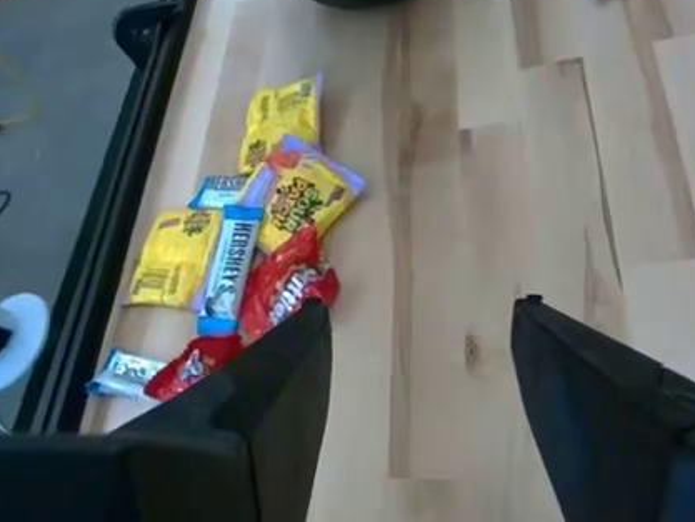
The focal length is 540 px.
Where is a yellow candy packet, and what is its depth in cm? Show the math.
Location: (300, 185)
Opposite edges: (258, 241), (328, 158)
Size in pixels = sqrt((328 - 258)**2 + (241 - 158)**2) = 109 px
Physical size ~ 7.7 cm
Depth = focal length * physical size / size in pixels = 540 * 7.7 / 109 = 38.1 cm
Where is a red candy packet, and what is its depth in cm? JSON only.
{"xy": [294, 277], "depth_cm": 34.6}
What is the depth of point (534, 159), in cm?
34.5
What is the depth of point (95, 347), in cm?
39.6
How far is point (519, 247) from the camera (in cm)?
32.3
